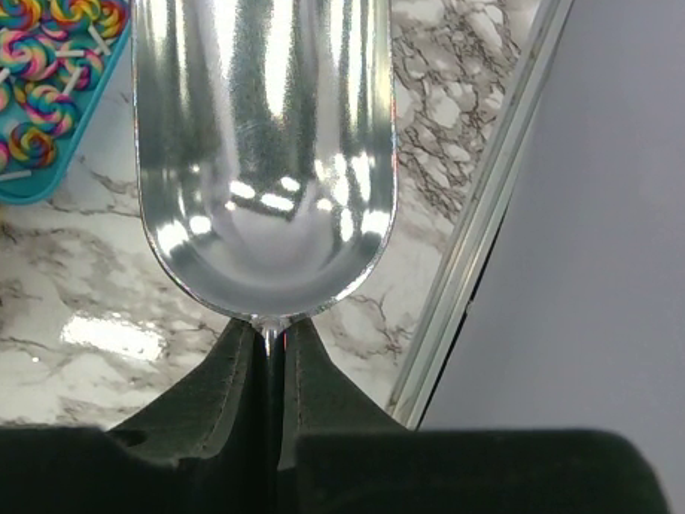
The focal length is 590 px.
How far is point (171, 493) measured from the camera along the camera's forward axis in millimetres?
45

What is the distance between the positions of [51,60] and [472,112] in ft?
0.946

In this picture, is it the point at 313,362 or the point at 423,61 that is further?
the point at 423,61

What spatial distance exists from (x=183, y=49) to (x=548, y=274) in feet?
1.219

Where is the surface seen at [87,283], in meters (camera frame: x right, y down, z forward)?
(-0.157, 0.016, 0.348)

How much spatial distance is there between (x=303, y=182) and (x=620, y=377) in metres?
0.309

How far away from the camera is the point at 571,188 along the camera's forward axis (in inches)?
17.50

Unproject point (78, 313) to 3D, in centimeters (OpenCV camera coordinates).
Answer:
(-16.3, 3.5, 34.9)

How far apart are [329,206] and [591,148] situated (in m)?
0.370

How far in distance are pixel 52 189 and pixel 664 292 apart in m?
0.356

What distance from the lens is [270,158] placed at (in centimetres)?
12.2

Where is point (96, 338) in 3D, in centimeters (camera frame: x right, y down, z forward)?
(-15.4, 5.1, 35.5)

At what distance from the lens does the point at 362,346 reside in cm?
43.5

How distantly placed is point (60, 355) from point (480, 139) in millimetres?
329

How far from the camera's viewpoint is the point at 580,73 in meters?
0.469

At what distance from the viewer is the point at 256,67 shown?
11.8cm

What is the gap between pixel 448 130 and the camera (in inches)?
17.07

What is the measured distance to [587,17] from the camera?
476mm

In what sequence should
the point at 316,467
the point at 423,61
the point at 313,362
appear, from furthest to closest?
the point at 423,61, the point at 313,362, the point at 316,467

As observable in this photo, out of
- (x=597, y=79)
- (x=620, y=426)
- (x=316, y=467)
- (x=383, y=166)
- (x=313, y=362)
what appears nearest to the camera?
(x=316, y=467)

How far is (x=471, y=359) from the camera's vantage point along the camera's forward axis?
481 millimetres

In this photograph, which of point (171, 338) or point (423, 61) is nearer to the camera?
point (171, 338)

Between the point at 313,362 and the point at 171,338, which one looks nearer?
the point at 313,362
